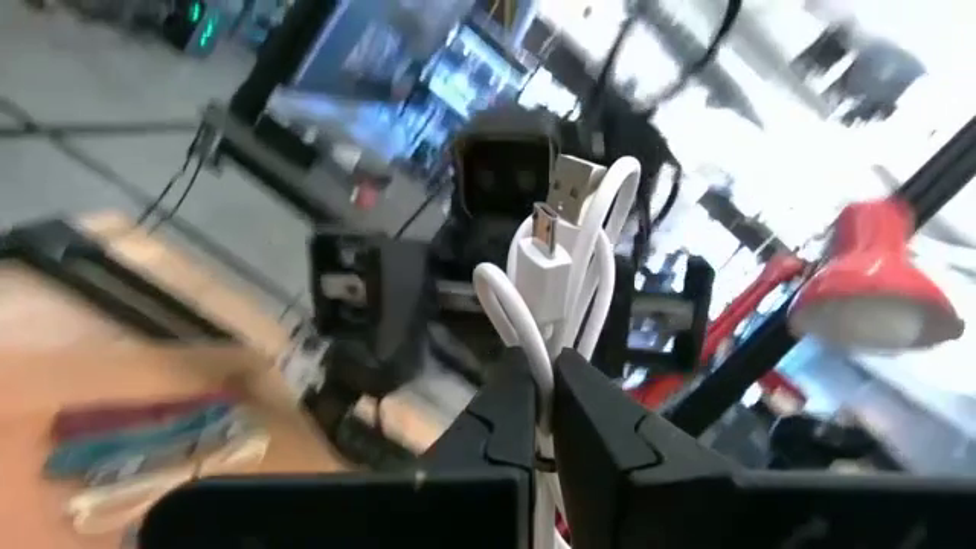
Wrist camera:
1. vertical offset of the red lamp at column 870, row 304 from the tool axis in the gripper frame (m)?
The TCP, moving up or down in the gripper's frame to center on the red lamp at column 870, row 304, needs to go 0.100 m down.
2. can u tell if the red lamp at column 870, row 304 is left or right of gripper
In the photo, the red lamp at column 870, row 304 is found to the right of the gripper.
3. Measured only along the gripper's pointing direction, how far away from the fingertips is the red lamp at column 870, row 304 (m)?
In the gripper's forward direction, the gap from the tips to the red lamp at column 870, row 304 measures 0.275 m.
